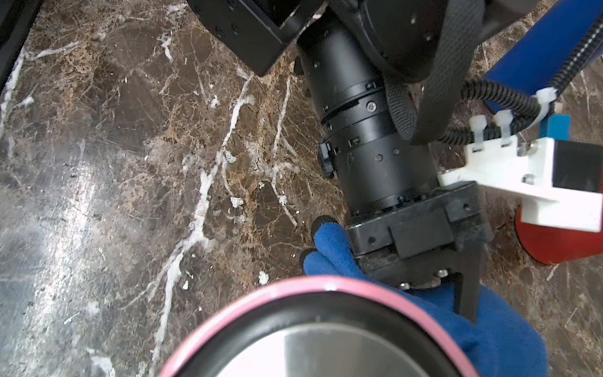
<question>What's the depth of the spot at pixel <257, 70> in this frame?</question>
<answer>195 millimetres</answer>
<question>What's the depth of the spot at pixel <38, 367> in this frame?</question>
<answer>234 millimetres</answer>
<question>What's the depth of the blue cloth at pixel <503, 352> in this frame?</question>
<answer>187 millimetres</answer>
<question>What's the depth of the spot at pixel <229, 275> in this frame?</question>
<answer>277 millimetres</answer>
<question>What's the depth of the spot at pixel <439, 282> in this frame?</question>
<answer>196 millimetres</answer>
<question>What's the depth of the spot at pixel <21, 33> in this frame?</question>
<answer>306 millimetres</answer>
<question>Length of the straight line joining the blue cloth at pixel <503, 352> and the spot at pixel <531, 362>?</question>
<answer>16 millimetres</answer>
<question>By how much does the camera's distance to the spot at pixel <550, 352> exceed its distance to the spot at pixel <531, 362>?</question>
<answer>131 millimetres</answer>
